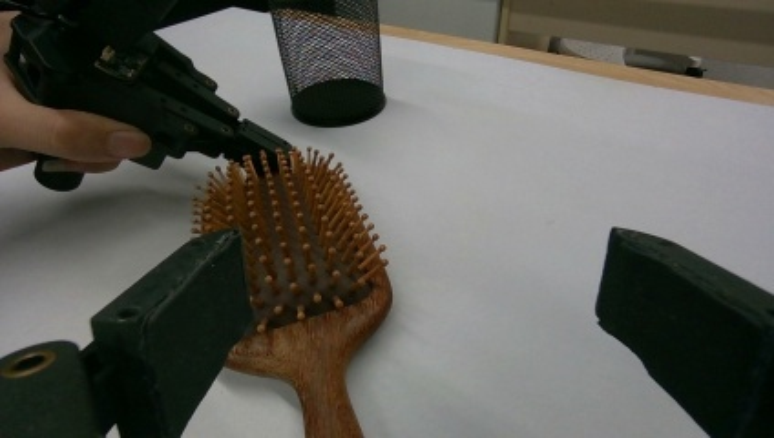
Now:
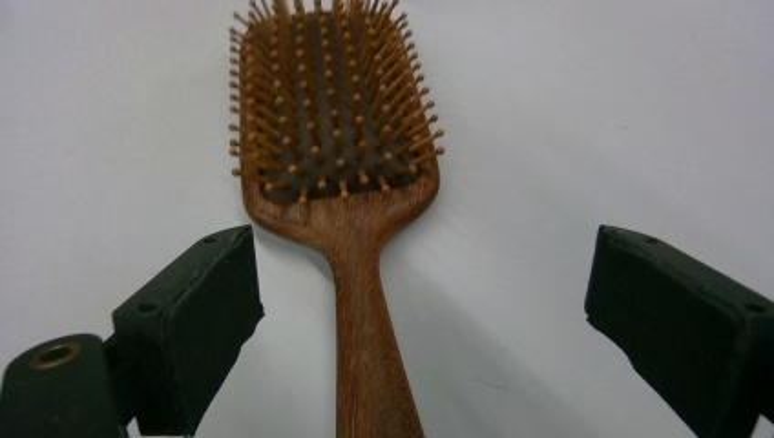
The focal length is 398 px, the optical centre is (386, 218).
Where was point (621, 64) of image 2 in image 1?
[533, 176]
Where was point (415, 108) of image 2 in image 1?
[358, 232]
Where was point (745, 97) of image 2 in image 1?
[639, 184]
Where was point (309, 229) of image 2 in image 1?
[272, 357]
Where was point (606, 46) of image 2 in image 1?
[517, 164]
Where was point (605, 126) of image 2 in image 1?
[532, 224]
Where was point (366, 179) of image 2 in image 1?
[318, 297]
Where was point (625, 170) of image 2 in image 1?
[559, 256]
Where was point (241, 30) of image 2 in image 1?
[202, 197]
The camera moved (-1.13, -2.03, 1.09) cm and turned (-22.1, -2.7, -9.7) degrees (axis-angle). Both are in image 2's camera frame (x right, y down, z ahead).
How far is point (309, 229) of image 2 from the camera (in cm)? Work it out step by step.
Match in image 1: (272, 357)
Lens distortion: small
Without the rotation = (272, 357) rotated by (22.1, 2.7, 9.7) degrees = (289, 180)
Shift in y = 180 - 229 = -49 px
Pixels from centre = 180 - 218 = -38 px
Depth = (focal length · move down - pixels from centre · move ahead) / shift = (398 · (-2.03) - (-38) · 1.09) / (-49) = (-807.94 - (-41.42)) / (-49) = -766.52 / (-49) = 15.6 cm
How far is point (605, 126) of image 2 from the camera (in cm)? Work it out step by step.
Match in image 1: (532, 224)
Lens distortion: small
Without the rotation = (532, 224) rotated by (22.1, 2.7, 9.7) degrees = (574, 92)
Shift in y = 92 - 126 = -34 px
Pixels from centre = 92 - 218 = -126 px
Depth = (focal length · move down - pixels from centre · move ahead) / shift = (398 · (-2.03) - (-126) · 1.09) / (-34) = (-807.94 - (-137.34)) / (-34) = -670.6 / (-34) = 19.7 cm
